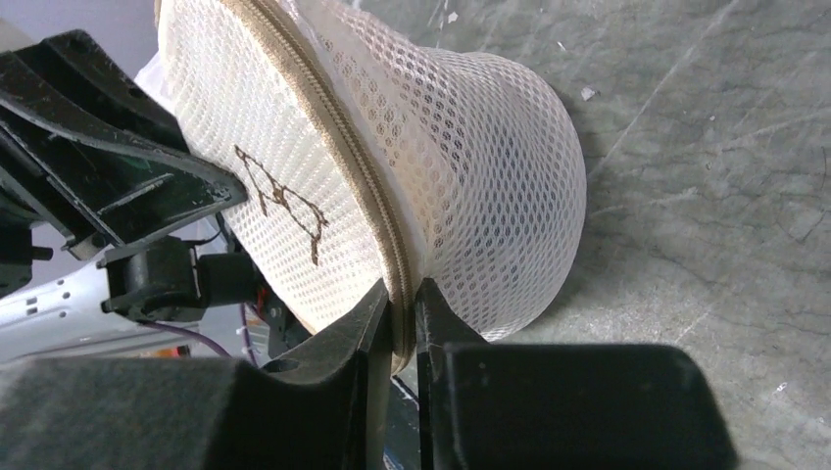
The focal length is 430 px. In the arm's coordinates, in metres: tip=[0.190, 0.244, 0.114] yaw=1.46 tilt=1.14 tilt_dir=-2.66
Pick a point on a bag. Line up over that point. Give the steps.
Bag: at (396, 144)
Where the gripper would land: (481, 278)
Error right in the picture ≈ 0.016 m, ignoring height (the point only appears left of the landing spot because of the viewpoint)
Error up in the picture ≈ 0.046 m
Picture right, in the arm's axes = (cos(yaw), sin(yaw)) = (cos(1.46), sin(1.46)) = (0.111, 0.994)
Picture up, in the arm's axes = (-sin(yaw), cos(yaw)) = (-0.994, 0.111)
Move = error right × picture right + error up × picture up = 0.016 × (0.111, 0.994) + 0.046 × (-0.994, 0.111) = (-0.044, 0.021) m
New position = tip + move = (0.190, 0.244) + (-0.044, 0.021) = (0.146, 0.265) m
Distance to move = √((-0.044)² + 0.021²) = 0.049 m
Lined up before moving (within 0.02 m)? 0.049 ≥ 0.02, so no
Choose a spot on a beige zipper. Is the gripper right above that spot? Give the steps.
Beige zipper: at (289, 51)
Where the gripper would land: (481, 278)
Error right in the picture ≈ 0.016 m, ignoring height (the point only appears left of the landing spot because of the viewpoint)
Error up in the picture ≈ 0.065 m
Picture right, in the arm's axes = (cos(yaw), sin(yaw)) = (cos(1.46), sin(1.46)) = (0.111, 0.994)
Picture up, in the arm's axes = (-sin(yaw), cos(yaw)) = (-0.994, 0.111)
Move = error right × picture right + error up × picture up = 0.016 × (0.111, 0.994) + 0.065 × (-0.994, 0.111) = (-0.063, 0.023) m
New position = tip + move = (0.190, 0.244) + (-0.063, 0.023) = (0.127, 0.267) m
Distance to move = √((-0.063)² + 0.023²) = 0.067 m
Lined up (within 0.02 m)? 0.067 ≥ 0.02, so no
